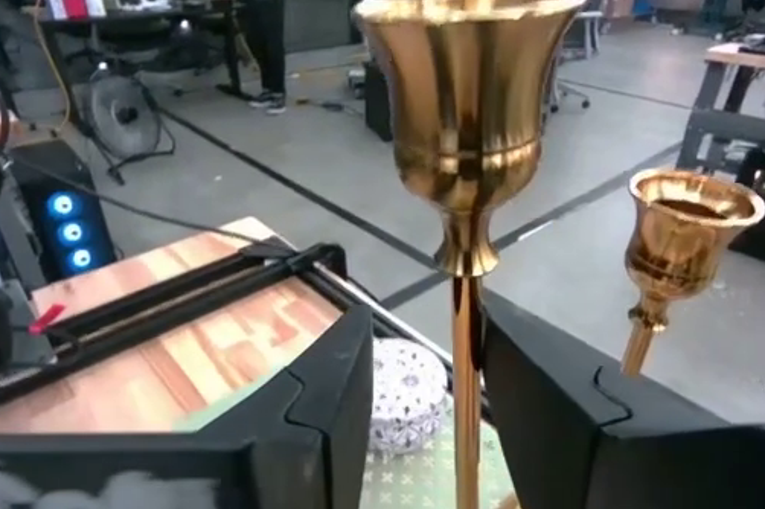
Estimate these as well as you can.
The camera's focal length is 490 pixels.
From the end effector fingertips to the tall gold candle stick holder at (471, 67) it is 57 millimeters.
